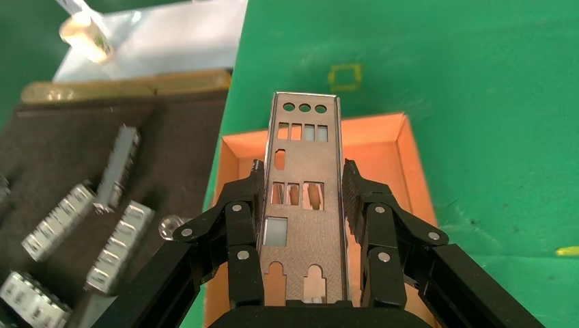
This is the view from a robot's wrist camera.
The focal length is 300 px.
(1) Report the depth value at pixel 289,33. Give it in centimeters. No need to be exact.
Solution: 43 cm.
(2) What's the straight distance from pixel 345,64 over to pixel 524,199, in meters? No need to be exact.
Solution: 0.24 m.
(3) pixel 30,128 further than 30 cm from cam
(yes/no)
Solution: Yes.
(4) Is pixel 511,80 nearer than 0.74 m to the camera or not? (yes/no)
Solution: Yes.
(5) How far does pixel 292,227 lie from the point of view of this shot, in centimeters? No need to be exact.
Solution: 16 cm.
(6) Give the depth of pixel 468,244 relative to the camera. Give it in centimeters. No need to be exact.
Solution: 26 cm.
